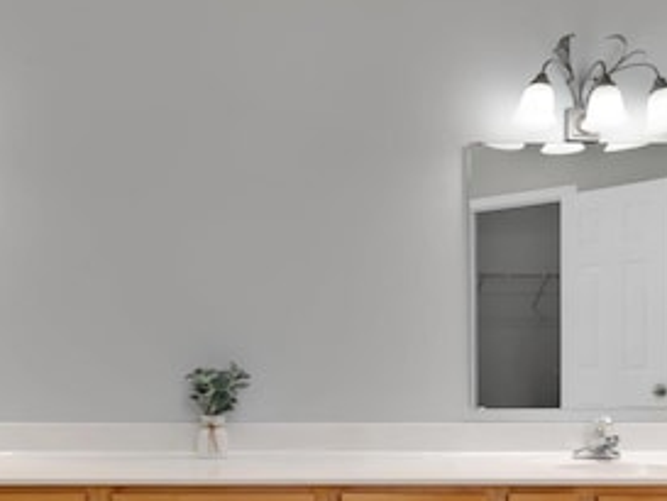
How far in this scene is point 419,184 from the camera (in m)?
2.76

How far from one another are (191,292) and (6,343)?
0.66 meters

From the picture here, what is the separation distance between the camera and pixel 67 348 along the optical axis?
8.14 feet

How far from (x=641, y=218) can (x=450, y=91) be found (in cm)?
78

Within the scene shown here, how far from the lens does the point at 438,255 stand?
273 cm

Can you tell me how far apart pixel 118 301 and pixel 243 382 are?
51cm

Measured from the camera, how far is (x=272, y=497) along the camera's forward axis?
204 centimetres

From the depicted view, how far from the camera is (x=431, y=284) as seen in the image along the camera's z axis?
107 inches

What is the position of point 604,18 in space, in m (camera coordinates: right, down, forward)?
(0.90, -0.77, 2.95)

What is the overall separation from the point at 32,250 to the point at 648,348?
2119 mm

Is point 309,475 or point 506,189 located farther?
point 506,189

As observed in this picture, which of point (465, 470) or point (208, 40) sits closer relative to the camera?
point (465, 470)

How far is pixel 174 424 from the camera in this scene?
2.50m

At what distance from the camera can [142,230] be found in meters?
2.58

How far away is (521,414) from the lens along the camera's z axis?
106 inches

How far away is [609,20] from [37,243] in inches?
82.8

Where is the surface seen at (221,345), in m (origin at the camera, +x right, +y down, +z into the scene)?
(-0.39, 0.33, 2.57)

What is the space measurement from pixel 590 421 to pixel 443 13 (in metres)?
1.48

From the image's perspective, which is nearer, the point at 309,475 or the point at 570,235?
the point at 309,475

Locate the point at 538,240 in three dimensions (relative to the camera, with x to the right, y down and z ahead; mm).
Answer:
(677, -16, 2792)

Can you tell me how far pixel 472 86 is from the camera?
284cm
